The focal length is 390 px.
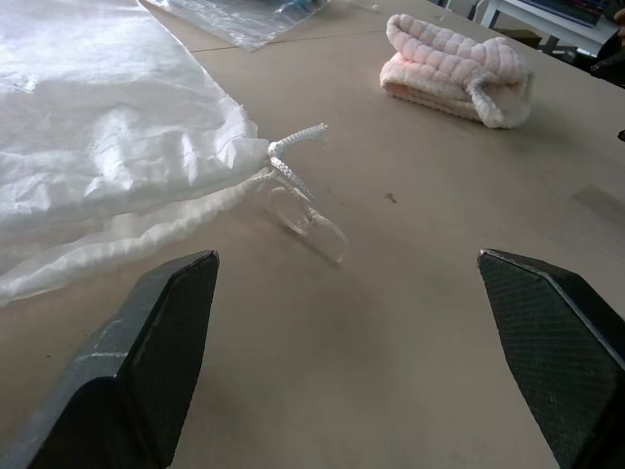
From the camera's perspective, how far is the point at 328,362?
0.459 ft

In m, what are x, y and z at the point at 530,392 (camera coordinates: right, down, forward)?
(0.045, 0.032, 0.078)

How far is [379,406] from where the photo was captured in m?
0.132

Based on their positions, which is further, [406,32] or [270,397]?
[406,32]

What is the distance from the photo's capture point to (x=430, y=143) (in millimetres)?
287

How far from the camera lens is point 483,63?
1.082 feet

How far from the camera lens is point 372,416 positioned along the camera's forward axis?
0.130m

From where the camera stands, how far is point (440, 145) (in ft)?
0.943

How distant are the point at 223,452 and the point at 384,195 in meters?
0.157

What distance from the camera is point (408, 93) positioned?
335mm

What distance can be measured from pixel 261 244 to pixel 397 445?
93mm

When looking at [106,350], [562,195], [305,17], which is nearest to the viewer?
[106,350]

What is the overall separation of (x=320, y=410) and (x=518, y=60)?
334mm

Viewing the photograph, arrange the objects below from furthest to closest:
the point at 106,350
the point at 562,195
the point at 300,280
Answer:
the point at 562,195
the point at 300,280
the point at 106,350

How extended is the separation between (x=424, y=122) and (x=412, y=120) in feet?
0.033

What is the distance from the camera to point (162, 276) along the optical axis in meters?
0.076

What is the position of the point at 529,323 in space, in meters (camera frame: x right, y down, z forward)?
(0.045, 0.018, 0.079)

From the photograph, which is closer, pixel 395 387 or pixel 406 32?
pixel 395 387

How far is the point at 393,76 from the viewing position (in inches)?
12.91

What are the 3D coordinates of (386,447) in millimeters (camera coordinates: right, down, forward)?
(24, 69, 123)

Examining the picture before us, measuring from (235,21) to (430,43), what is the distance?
182 mm

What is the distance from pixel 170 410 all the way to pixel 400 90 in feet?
1.071

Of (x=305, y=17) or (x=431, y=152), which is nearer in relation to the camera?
(x=431, y=152)
